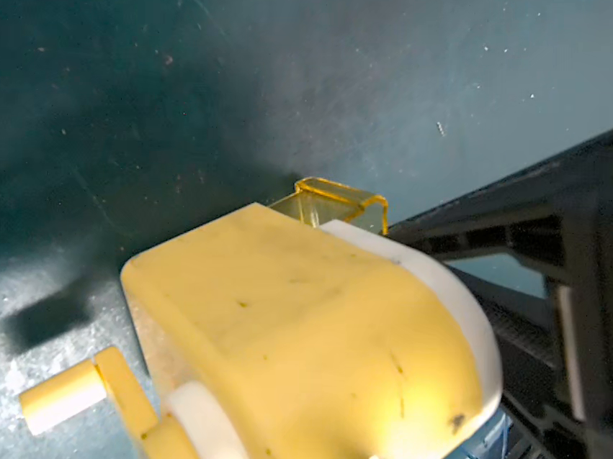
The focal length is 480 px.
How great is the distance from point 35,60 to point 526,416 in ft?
0.458

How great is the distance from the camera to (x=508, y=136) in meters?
0.237

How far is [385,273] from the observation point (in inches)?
4.18

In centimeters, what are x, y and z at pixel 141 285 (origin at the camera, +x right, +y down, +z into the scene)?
(-4.1, 1.3, 11.5)

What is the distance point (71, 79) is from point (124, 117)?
0.016m

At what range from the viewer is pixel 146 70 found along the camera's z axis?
12.8 centimetres

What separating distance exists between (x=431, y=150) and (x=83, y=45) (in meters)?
0.140

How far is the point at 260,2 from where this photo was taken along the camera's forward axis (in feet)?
0.469

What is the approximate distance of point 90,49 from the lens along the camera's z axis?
0.117 meters

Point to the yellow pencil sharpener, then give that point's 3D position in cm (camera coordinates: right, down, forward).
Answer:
[310,340], at (0.0, 2.0, 9.2)

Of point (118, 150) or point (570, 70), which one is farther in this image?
point (570, 70)

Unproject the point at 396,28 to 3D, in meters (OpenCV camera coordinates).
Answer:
(0.031, -0.067, 0.178)

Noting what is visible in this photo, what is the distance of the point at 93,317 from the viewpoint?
134 millimetres

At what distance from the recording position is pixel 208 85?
5.49 inches

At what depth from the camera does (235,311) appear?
0.100 meters

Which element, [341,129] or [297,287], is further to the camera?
[341,129]

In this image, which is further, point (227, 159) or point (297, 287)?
point (227, 159)

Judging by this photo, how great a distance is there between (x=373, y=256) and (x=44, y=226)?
0.084 metres
